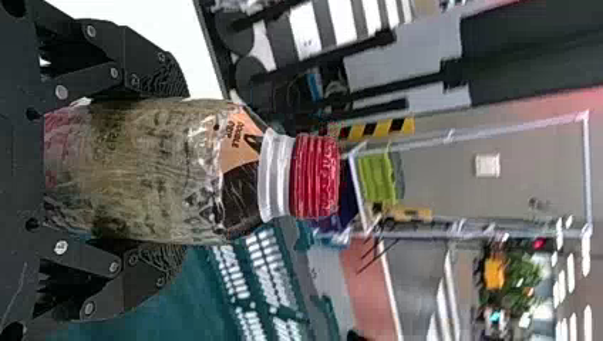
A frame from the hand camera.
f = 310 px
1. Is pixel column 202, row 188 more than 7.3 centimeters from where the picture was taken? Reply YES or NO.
YES
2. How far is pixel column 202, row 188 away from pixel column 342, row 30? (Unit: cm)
~335.8 centimeters
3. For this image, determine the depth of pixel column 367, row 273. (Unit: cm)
~305.0 centimeters
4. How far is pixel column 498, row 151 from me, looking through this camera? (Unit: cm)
~180.5 centimeters
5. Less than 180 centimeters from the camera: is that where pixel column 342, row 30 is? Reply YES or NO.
NO
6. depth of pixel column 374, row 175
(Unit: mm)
~1919 millimeters
